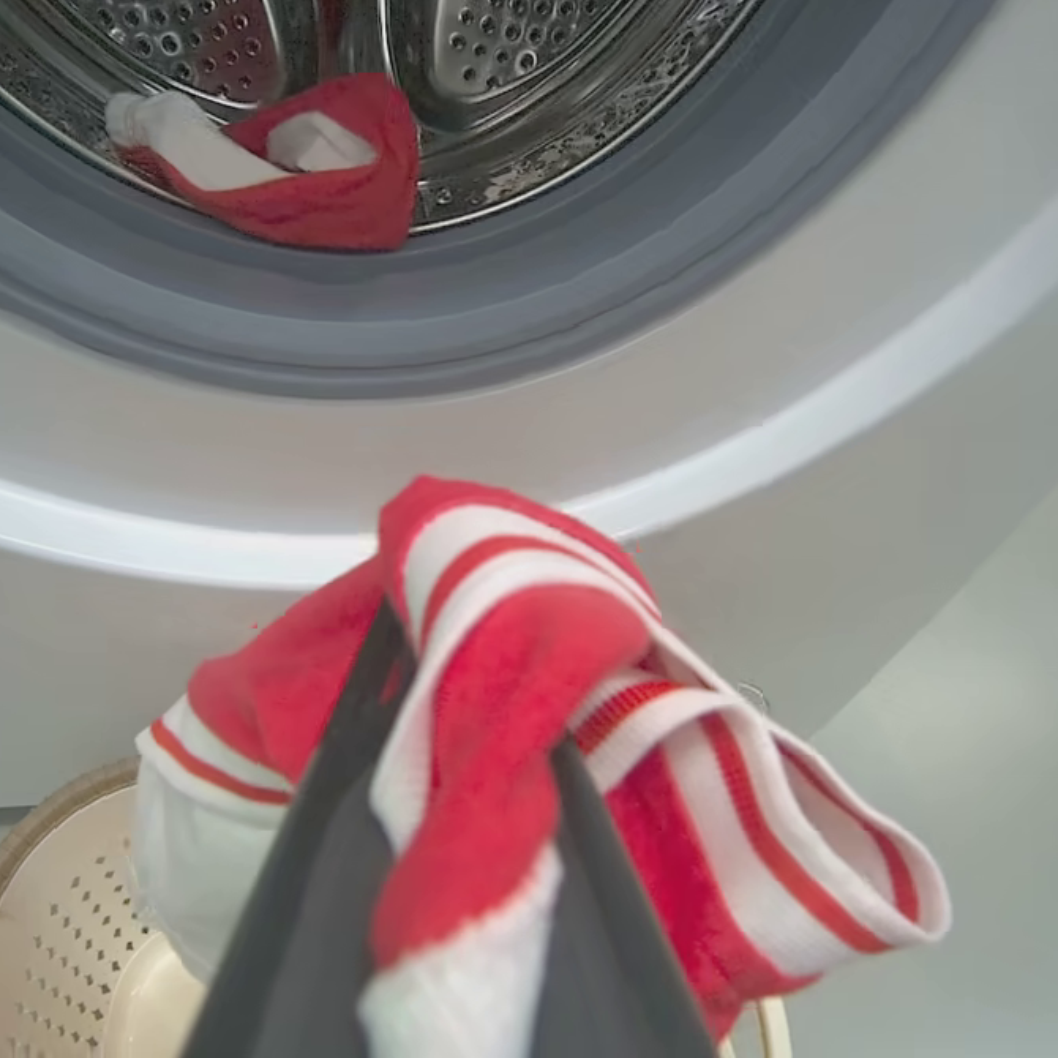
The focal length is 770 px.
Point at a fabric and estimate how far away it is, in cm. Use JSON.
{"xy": [329, 207], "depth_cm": 25.4}
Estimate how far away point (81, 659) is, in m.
0.296
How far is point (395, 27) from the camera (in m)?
0.460
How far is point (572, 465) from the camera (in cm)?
27.6
